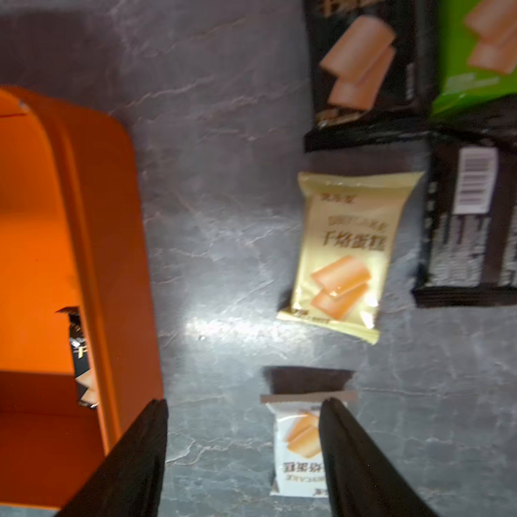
if the hand moves 25 cm straight ahead, does it still fall short of the box at (22,160)
=> No.
if the hand moves 4 cm straight ahead, does it still fall short of the pale yellow packet at (353,207)
=> Yes.
if the hand moves 10 cm straight ahead, does it still fall short of the green packet at (502,38)
=> No.
if the hand moves 1.9 cm straight ahead, does it still fall short of the white packet at (298,453)
=> Yes.
The green packet at (502,38): how far above or below the gripper axis, as the wrist camera sees it? Report lengths in cm.
=> It's 10.8 cm up.
To center the white packet at (298,453) on the gripper's axis, what sideways and vertical motion is required? Report lengths in cm.
=> Translate 3.5 cm right and 9.4 cm down.
To aim the TCP right at the box at (22,160), is that up or down in the image?
=> Move up in the image.
